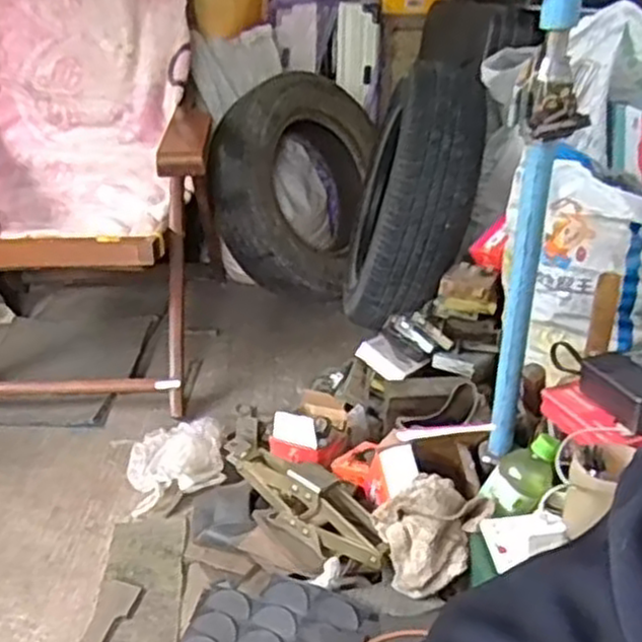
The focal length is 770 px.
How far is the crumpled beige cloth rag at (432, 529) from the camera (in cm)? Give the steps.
Edges: (449, 479), (399, 593)
Physical span ~ 15.0 cm
Apparent span = sqrt((449 - 399)**2 + (593 - 479)**2) = 124 px
Distance from the camera = focal length * physical span / apparent span = 770 * 15.0 / 124 = 93.1 cm
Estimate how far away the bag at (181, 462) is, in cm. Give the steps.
Edges: (126, 479), (222, 451)
Physical span ~ 16.3 cm
Apparent span = sqrt((222 - 126)**2 + (479 - 451)**2) = 100 px
Distance from the camera = focal length * physical span / apparent span = 770 * 16.3 / 100 = 125.5 cm
